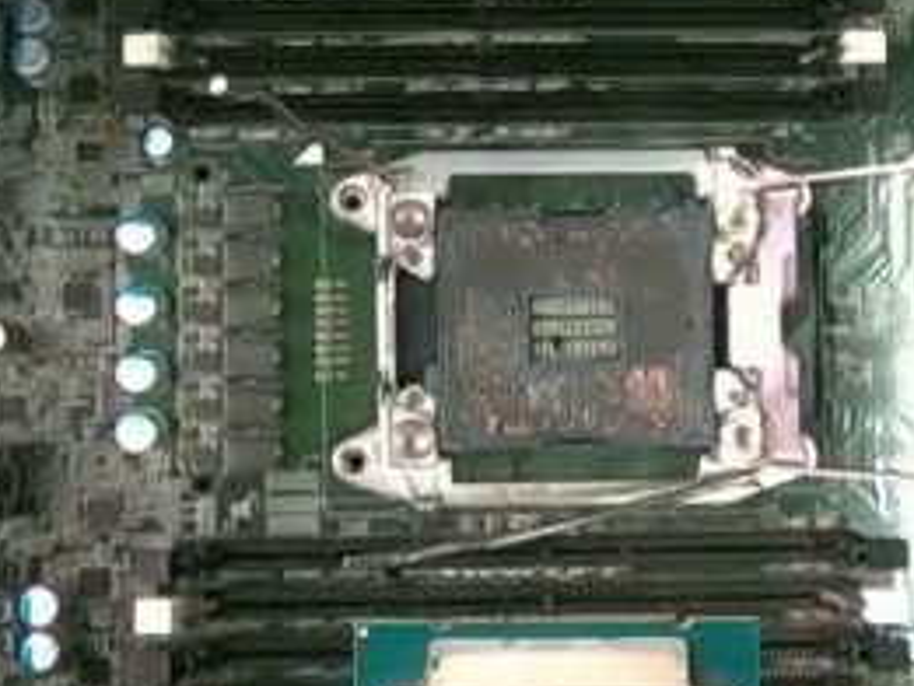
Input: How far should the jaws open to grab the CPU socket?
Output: 8.6 centimetres
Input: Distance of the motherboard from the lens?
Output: 29.7 centimetres
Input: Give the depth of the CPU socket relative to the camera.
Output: 29.7 centimetres
